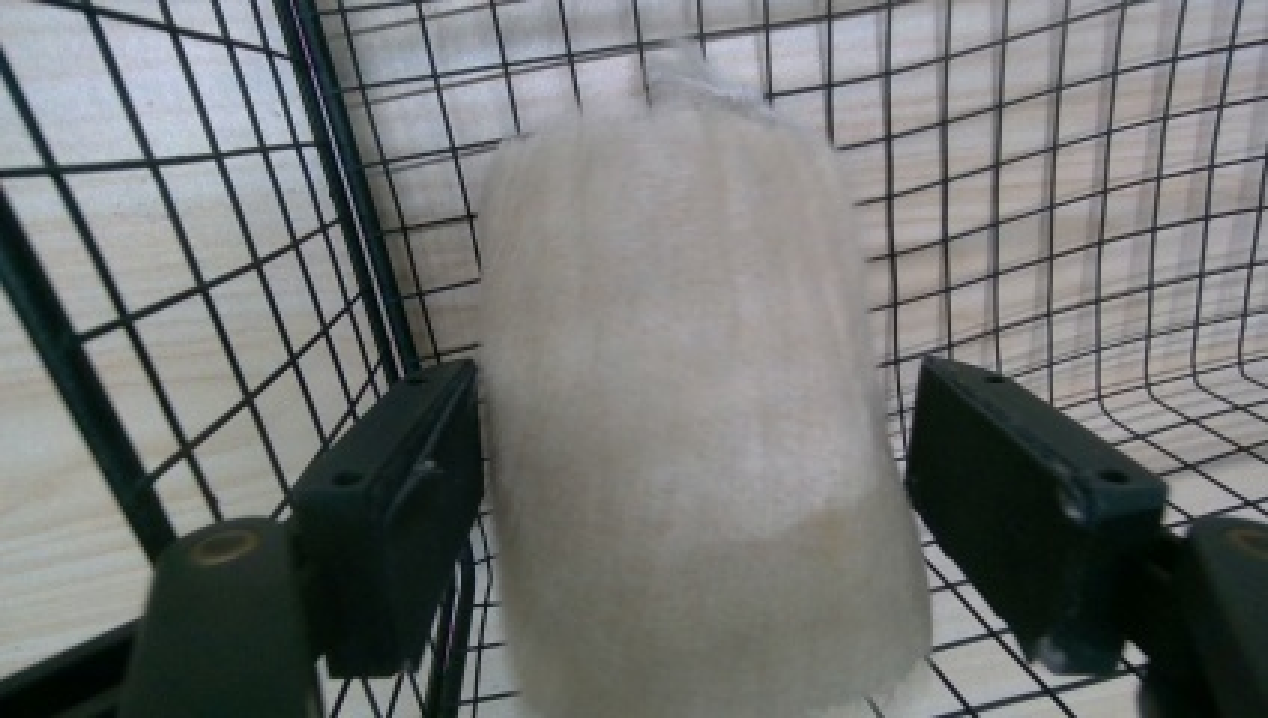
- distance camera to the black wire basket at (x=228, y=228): 13 cm
